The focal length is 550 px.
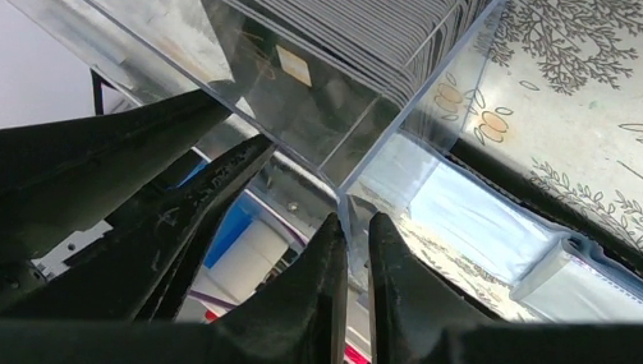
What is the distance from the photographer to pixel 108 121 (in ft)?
0.447

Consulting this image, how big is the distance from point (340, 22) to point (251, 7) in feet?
0.069

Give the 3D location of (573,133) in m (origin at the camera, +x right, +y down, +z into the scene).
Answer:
(0.070, -0.013, 0.147)

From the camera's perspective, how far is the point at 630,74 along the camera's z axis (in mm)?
115

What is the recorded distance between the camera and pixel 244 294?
917 millimetres

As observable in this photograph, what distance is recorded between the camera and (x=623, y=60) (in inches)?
4.47

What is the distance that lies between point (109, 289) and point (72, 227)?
0.038 metres

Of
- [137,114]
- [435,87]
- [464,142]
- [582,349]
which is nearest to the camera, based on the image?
[582,349]

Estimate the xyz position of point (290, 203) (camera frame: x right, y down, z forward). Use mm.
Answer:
(-28, 20, 537)

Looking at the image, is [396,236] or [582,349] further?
[396,236]

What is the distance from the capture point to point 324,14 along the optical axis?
113 mm

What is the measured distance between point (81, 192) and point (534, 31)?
114 mm

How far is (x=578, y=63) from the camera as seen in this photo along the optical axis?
12.4 cm

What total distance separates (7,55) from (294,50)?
2.414 ft

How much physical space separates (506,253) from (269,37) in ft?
0.534

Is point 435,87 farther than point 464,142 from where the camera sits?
No

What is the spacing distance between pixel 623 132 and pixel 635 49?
0.099 ft

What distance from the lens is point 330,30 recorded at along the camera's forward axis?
0.368 feet

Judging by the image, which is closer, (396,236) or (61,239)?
(396,236)

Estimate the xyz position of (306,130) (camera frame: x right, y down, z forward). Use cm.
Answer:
(-0.4, -1.3, 14.3)

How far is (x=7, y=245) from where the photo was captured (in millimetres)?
130

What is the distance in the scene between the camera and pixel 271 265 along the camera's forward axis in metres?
0.939

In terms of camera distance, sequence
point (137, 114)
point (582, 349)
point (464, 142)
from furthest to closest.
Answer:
point (464, 142), point (137, 114), point (582, 349)
